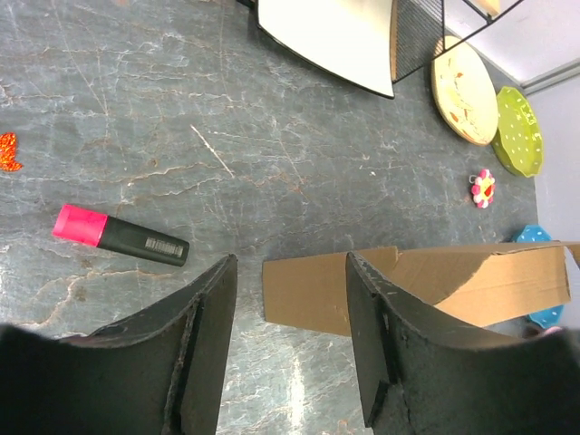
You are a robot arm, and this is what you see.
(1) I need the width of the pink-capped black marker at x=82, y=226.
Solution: Something like 2.5 cm.
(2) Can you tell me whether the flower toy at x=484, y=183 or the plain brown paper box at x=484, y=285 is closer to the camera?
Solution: The plain brown paper box sits closer.
